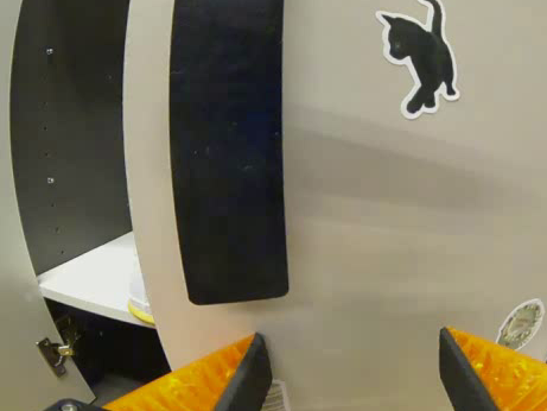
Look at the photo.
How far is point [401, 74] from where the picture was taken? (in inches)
Close to 5.2 inches.
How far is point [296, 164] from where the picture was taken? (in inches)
Close to 5.4 inches.
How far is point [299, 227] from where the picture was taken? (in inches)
Close to 5.6 inches.
